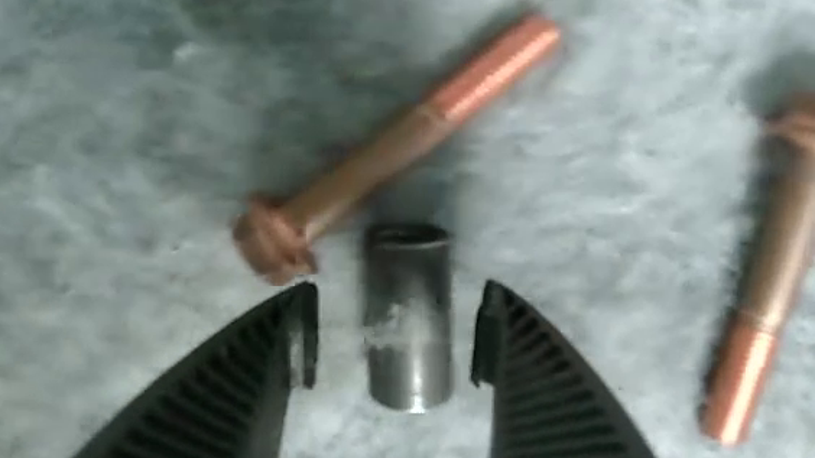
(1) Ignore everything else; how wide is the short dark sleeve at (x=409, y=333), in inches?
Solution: 0.7 in.
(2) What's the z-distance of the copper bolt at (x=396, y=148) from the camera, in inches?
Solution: 4.8 in.
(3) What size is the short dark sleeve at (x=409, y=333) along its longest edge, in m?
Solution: 0.037 m.
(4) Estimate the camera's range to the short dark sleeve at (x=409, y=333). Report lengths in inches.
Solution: 4.9 in.
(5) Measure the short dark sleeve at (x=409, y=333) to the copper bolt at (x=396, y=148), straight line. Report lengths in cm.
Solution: 3.6 cm.
